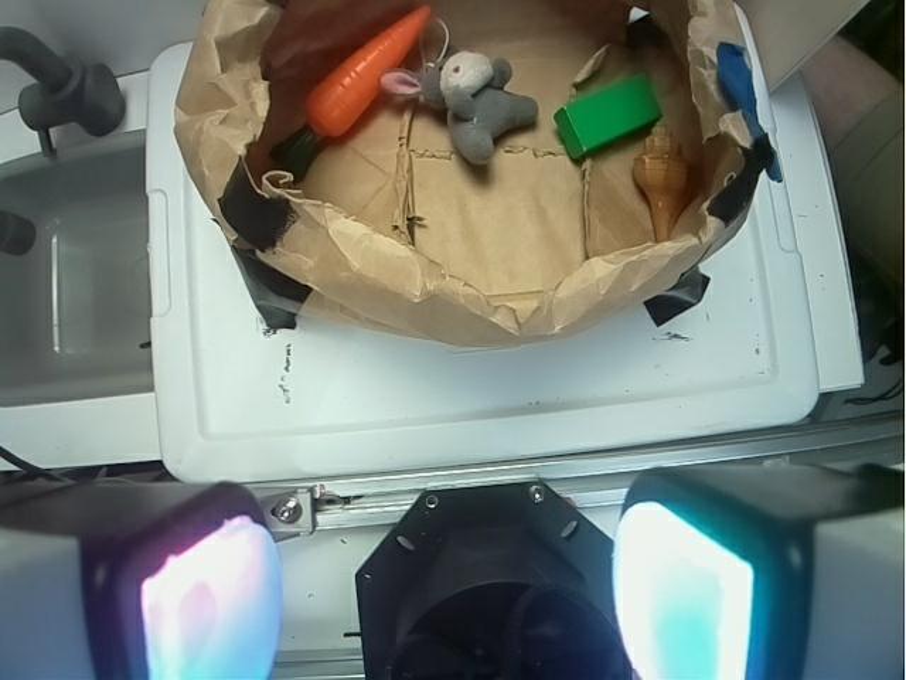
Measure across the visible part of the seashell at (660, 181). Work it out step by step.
Actual size ≈ 3.4 cm
Edge pixels: (640, 189), (697, 168)
Size in the image = √((697 − 640)² + (189 − 168)²) = 61 px
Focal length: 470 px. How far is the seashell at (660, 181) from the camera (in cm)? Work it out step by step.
Depth = focal length × actual size / size in the image = 470 × 3.4 / 61 = 26.2 cm
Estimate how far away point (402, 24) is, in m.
0.26
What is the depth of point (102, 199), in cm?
32.4
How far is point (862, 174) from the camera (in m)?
0.40
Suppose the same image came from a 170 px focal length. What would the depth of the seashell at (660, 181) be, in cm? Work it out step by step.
Depth = focal length × actual size / size in the image = 170 × 3.4 / 61 = 9.5 cm
